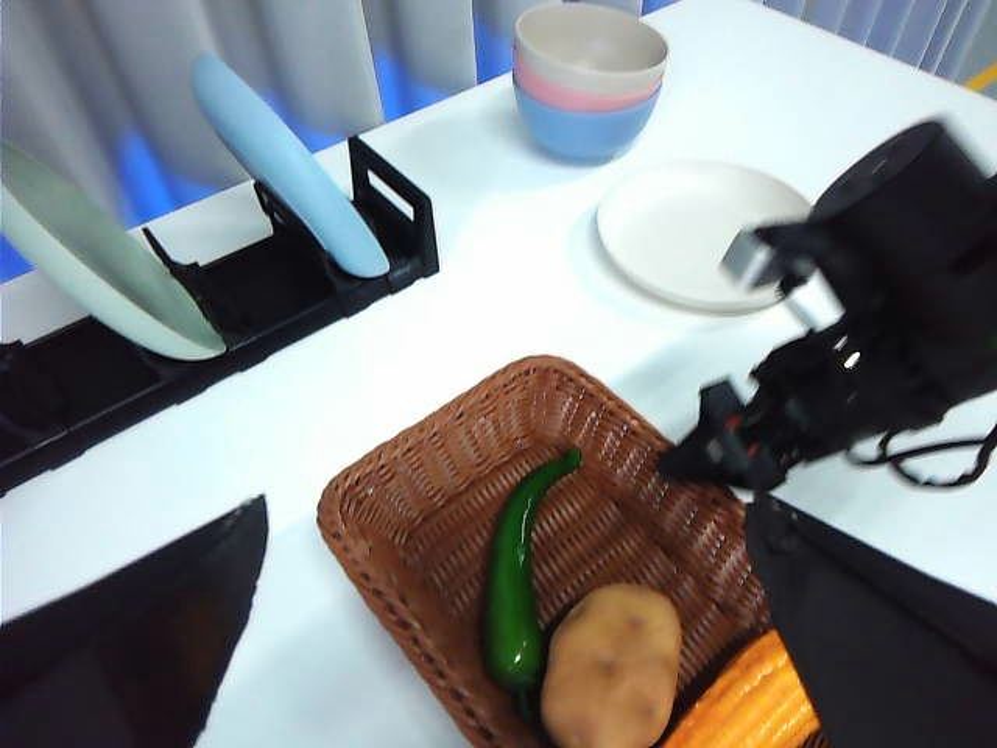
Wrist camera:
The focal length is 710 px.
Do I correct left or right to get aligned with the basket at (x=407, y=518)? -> Left.
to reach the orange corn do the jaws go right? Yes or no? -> Yes.
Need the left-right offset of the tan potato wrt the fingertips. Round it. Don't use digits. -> Five centimetres right.
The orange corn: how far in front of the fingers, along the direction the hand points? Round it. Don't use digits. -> Fifteen centimetres.
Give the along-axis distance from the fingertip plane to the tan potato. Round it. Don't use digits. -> Fifteen centimetres.
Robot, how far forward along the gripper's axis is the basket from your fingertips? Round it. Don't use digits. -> Twenty-eight centimetres.
